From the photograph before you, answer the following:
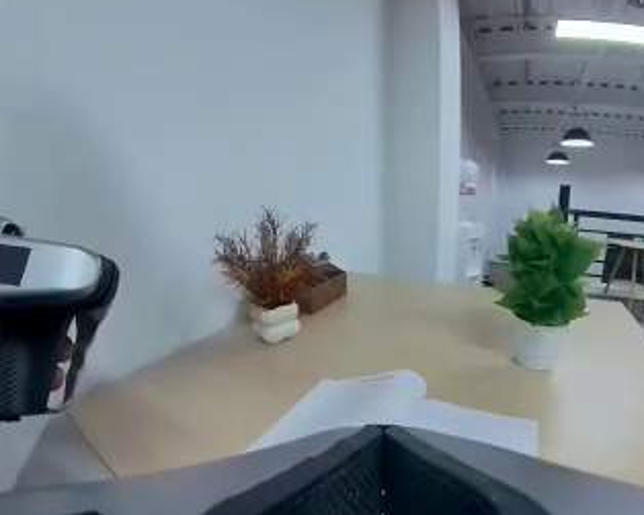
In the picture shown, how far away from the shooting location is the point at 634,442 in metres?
0.238

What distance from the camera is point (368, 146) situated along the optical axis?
4.396ft

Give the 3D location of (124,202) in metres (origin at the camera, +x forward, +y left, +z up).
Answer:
(0.571, 0.383, 0.107)

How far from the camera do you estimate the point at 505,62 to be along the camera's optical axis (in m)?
3.417

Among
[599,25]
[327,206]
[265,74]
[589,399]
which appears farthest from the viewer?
[599,25]

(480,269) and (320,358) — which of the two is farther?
(480,269)

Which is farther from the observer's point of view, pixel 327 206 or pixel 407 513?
pixel 327 206

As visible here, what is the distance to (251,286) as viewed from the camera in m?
0.632

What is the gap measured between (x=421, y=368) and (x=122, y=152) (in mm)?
687

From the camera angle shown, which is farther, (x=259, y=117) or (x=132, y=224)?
(x=259, y=117)

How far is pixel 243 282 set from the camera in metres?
0.630

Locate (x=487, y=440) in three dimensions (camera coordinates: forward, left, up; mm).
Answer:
(316, -200, -232)

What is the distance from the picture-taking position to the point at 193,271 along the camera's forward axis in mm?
716

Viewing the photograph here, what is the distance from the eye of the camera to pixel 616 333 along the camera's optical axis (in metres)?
0.510

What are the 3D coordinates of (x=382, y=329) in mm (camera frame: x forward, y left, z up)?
(691, -136, -166)

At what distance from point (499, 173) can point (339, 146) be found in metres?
4.869

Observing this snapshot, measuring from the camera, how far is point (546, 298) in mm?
416

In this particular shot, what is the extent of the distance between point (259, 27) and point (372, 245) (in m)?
0.996

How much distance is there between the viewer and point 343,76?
3.711 feet

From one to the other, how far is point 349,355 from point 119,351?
45.9 centimetres

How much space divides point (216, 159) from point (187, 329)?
401 millimetres

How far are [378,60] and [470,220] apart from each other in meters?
1.346

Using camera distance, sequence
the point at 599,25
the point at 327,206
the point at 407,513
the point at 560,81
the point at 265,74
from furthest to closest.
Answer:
1. the point at 560,81
2. the point at 599,25
3. the point at 327,206
4. the point at 265,74
5. the point at 407,513
